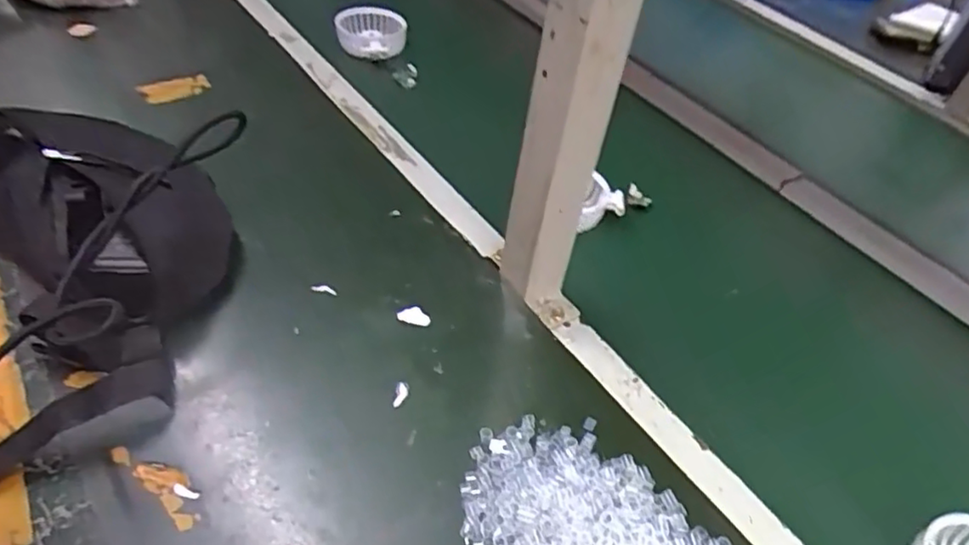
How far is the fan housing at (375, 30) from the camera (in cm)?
85.0
